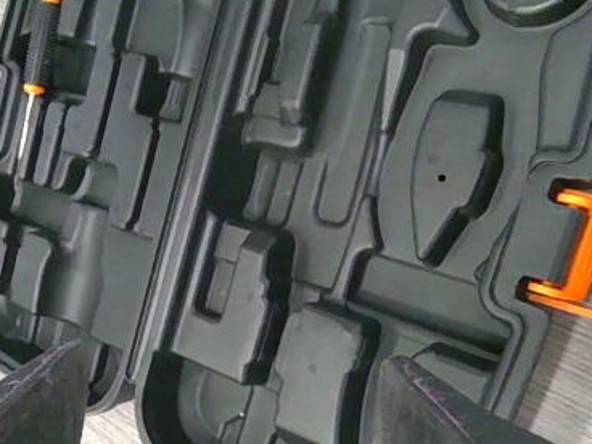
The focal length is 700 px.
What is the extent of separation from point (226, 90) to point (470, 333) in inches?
5.36

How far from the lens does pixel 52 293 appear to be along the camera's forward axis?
336mm

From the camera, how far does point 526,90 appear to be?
239mm

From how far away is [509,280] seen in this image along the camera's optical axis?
21.6 cm

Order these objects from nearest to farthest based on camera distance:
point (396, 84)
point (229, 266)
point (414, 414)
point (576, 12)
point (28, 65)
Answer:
point (414, 414) < point (576, 12) < point (396, 84) < point (229, 266) < point (28, 65)

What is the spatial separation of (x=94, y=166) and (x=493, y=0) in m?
0.192

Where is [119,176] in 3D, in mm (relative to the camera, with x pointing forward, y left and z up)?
(321, 82, 21)

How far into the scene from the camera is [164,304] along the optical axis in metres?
0.287

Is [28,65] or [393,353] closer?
[393,353]

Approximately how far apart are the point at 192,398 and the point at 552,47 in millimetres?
190

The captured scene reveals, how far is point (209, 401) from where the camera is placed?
28.6 centimetres

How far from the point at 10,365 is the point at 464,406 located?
0.297 metres

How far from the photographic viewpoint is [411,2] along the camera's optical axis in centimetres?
26.8

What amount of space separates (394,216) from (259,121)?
0.232 feet

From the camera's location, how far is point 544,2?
0.238 meters

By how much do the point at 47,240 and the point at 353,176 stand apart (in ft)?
0.531

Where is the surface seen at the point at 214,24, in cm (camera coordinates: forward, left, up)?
(30.0, 3.5, 8.2)

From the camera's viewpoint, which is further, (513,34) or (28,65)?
(28,65)

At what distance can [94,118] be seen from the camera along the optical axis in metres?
0.331

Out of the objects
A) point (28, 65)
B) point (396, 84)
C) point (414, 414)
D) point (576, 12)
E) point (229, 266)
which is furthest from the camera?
point (28, 65)

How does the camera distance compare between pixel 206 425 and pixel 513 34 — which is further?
pixel 206 425

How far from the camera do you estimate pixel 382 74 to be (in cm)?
26.5

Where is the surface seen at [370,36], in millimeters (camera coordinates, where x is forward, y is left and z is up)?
(271, -27, 69)
